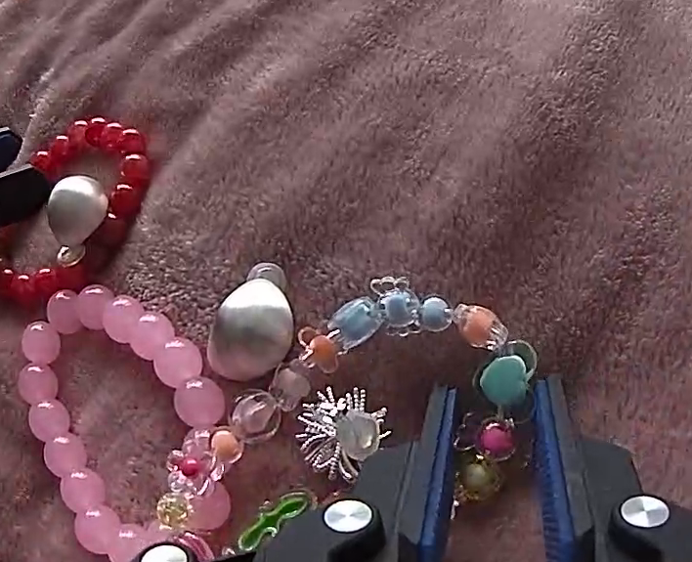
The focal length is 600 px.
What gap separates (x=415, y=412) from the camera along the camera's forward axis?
0.397 ft

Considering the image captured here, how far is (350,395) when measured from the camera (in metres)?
0.13

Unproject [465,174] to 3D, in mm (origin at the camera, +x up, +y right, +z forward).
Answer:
(25, 27, 136)

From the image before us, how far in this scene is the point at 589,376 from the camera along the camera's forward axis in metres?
0.11

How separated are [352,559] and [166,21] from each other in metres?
0.19

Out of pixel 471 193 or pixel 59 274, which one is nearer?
pixel 471 193

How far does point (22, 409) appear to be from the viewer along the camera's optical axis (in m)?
0.16

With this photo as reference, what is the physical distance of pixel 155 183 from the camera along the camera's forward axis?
17.2 cm

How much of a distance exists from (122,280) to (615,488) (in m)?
0.14

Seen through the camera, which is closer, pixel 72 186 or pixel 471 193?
pixel 471 193

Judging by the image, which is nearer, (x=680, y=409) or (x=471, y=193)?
(x=680, y=409)

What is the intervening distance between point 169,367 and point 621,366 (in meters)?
0.10

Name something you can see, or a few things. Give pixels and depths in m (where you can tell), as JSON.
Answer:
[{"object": "round-bead bracelet", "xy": [84, 203]}, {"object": "large-bead bracelet", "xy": [108, 428]}, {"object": "multicolored charm bracelet", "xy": [402, 321]}, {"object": "bed cover", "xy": [499, 8], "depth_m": 0.156}]

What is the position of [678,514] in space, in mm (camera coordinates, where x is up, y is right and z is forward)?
(-33, 43, 68)

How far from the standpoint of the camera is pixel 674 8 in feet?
0.46

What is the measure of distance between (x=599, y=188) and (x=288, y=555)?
10.1 cm

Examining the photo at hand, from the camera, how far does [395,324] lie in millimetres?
128

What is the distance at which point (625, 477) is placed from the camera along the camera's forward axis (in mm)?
81
